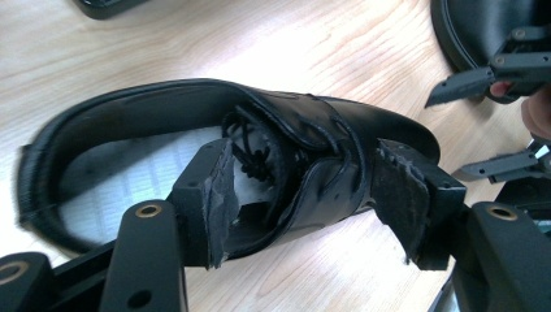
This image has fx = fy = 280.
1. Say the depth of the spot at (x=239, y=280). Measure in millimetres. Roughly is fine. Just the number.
200
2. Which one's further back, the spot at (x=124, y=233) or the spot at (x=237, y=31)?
spot at (x=237, y=31)
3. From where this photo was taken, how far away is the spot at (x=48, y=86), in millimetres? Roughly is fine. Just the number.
182
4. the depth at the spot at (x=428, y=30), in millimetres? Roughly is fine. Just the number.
336
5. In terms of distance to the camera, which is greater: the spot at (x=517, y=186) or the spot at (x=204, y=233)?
spot at (x=517, y=186)
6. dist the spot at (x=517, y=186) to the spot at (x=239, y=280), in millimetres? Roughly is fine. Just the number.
341
